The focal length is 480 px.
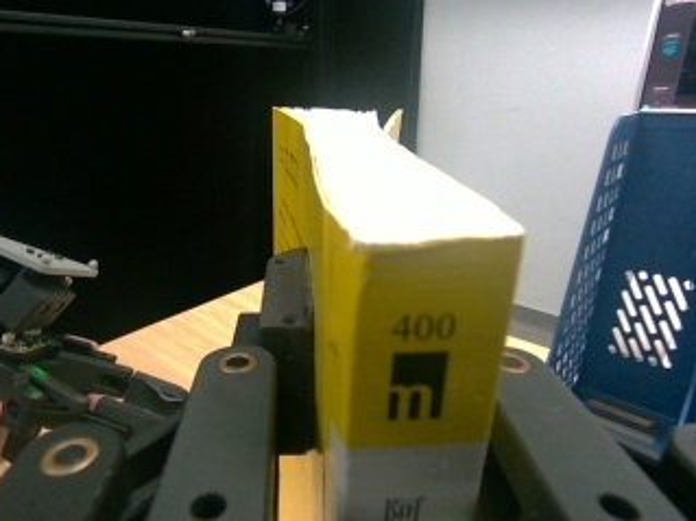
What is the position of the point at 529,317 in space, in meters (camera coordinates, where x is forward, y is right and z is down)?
(1.911, 0.698, 0.220)

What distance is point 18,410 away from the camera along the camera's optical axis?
21.9cm

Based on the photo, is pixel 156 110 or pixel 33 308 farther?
pixel 156 110

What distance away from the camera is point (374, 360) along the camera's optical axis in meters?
0.051

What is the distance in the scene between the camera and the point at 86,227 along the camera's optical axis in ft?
3.893

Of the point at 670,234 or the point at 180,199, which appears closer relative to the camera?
the point at 670,234

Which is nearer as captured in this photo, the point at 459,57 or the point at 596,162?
the point at 596,162

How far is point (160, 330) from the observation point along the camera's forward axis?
600mm

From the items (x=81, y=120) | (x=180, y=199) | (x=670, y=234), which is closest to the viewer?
(x=670, y=234)

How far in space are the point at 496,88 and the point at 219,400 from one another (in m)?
1.949

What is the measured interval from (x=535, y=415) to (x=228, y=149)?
1.569m

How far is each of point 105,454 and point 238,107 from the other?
5.217 feet

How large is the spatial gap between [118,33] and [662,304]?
1168 mm

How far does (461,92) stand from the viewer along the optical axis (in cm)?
189.2

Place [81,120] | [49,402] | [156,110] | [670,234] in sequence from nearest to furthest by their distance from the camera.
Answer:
[49,402], [670,234], [81,120], [156,110]

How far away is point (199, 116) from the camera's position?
1.402 metres

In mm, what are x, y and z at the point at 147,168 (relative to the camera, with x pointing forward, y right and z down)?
(1297, -569, -261)

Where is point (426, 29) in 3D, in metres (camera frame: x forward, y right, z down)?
(1.907, 0.308, -0.919)

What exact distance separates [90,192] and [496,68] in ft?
4.786

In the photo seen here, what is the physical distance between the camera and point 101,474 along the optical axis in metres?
0.050

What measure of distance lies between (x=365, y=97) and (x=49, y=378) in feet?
5.212

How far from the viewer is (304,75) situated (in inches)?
65.26

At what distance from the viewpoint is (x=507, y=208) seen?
74.74 inches
